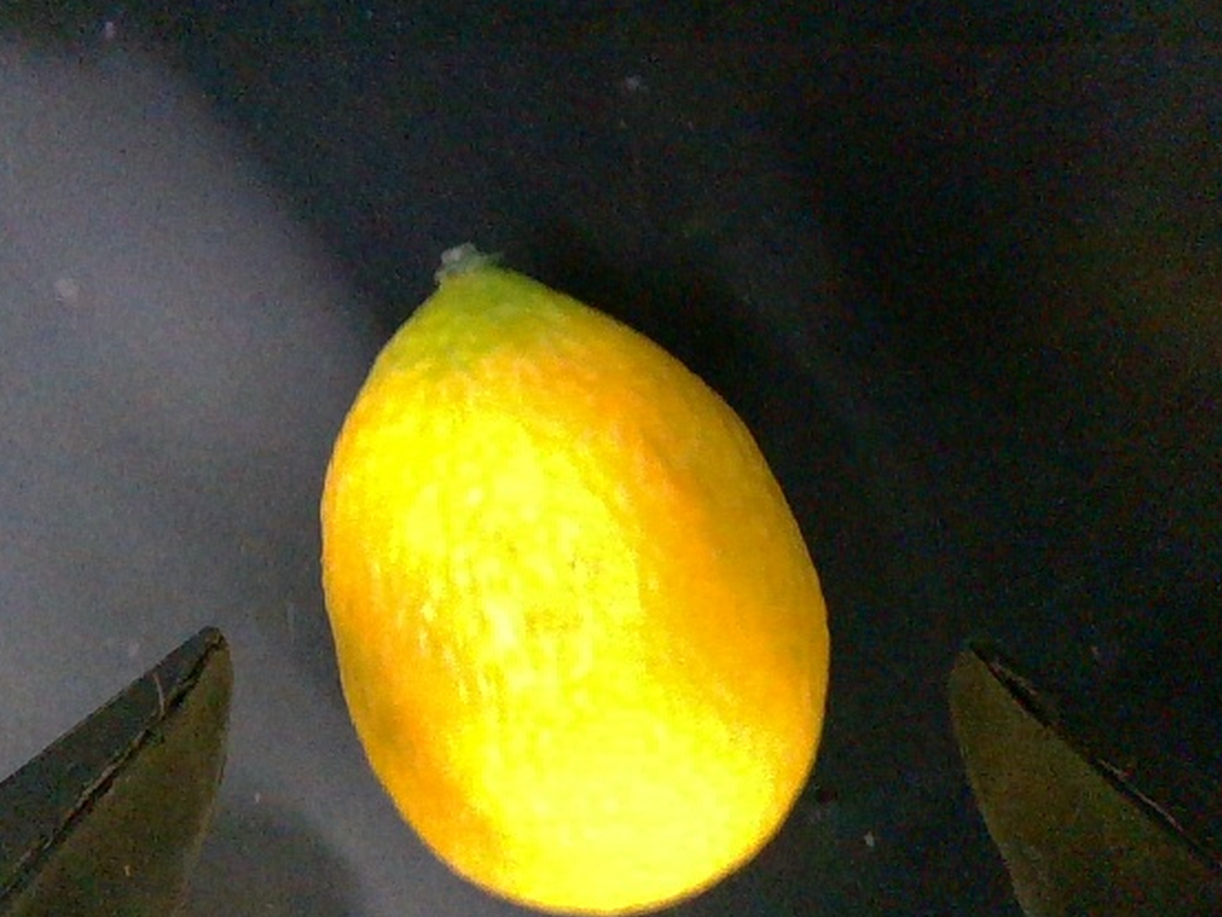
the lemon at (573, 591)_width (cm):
7
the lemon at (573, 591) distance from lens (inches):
4
